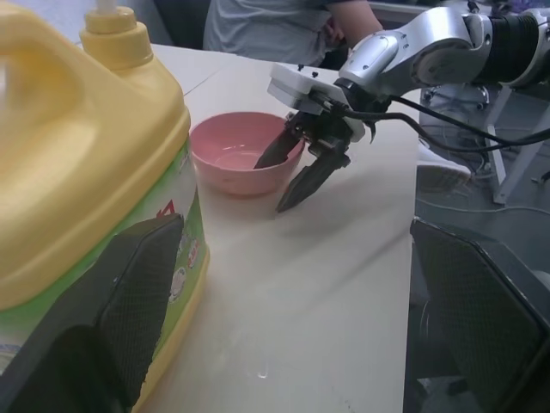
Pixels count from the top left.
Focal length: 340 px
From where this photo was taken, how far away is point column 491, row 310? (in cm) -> Estimated at 6.7 centimeters.
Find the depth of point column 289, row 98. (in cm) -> 31.2 centimeters or so.
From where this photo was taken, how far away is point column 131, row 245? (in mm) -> Around 73 millimeters.
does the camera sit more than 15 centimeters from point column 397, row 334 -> Yes.
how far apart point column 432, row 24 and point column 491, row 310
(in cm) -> They're about 30.8 centimeters apart.
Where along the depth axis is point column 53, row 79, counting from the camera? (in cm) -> Roughly 12.3 centimeters.
